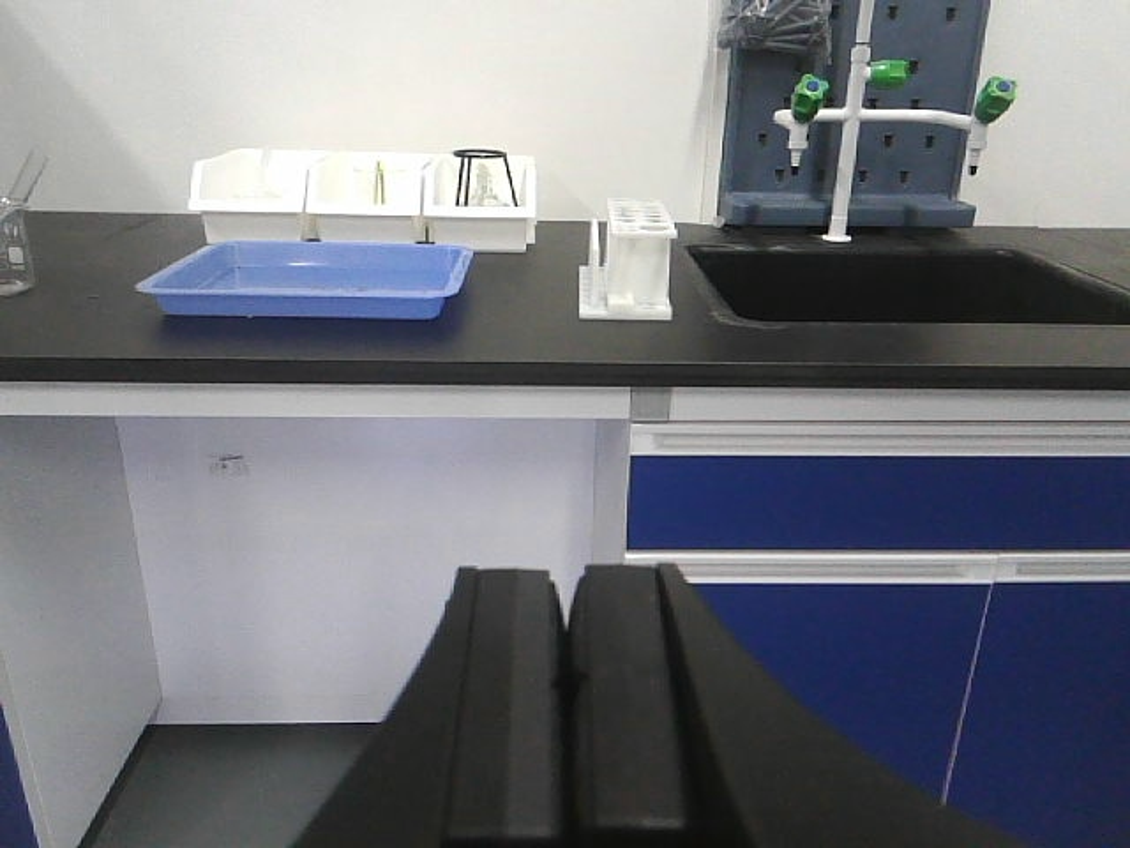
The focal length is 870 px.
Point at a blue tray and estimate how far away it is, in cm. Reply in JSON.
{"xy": [323, 264], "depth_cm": 110.5}
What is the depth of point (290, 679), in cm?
136.6
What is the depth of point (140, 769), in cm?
129.9
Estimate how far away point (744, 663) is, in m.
0.092
